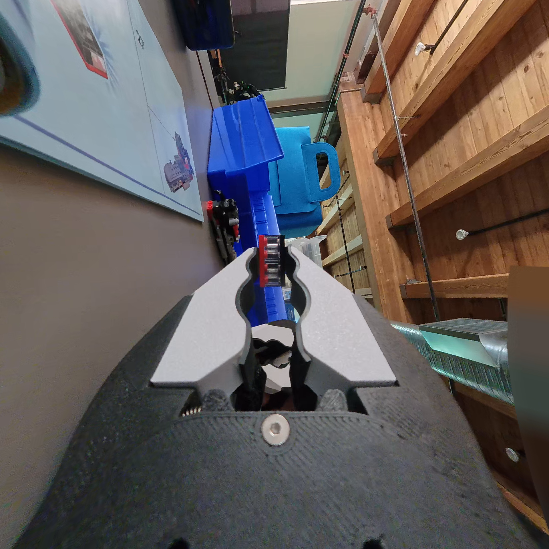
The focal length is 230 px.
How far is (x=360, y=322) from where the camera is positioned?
0.270 ft

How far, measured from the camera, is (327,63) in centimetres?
406.1

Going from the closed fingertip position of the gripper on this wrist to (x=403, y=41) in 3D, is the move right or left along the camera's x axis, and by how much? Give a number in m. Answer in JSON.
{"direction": "right", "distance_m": 1.860}

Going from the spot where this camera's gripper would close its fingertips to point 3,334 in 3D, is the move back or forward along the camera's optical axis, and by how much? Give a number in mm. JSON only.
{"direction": "back", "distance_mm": 105}

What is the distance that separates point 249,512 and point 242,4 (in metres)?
4.650

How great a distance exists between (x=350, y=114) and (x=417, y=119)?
1.506 meters

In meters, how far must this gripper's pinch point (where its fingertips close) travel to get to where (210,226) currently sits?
0.151

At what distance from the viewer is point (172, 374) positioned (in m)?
0.066

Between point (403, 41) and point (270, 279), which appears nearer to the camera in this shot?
point (270, 279)

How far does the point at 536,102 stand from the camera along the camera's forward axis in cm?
202.5

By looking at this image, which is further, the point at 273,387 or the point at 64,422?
the point at 273,387

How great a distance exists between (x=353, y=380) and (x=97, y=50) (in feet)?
0.502

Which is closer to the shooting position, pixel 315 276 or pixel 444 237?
pixel 315 276

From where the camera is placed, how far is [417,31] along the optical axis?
323.0 centimetres

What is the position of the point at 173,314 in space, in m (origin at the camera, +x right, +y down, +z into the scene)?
(-0.037, 0.015, 0.086)

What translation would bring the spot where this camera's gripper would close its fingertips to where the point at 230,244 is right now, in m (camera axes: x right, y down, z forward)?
(-0.059, -0.024, 0.152)

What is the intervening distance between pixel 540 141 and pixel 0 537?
3002 mm

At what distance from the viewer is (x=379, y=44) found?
3135 mm

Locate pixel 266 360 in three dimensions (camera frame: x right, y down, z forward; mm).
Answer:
(-9, 104, 279)

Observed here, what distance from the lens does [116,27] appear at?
110mm

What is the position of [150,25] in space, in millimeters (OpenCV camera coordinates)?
(-87, -176, 163)

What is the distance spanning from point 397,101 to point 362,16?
4.223 ft

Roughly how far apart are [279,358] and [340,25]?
5194mm

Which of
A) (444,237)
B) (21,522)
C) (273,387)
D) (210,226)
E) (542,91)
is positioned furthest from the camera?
(444,237)

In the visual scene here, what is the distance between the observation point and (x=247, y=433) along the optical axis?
0.163ft

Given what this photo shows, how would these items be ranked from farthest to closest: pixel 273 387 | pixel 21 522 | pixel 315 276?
pixel 273 387, pixel 315 276, pixel 21 522

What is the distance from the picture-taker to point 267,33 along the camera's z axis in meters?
3.358
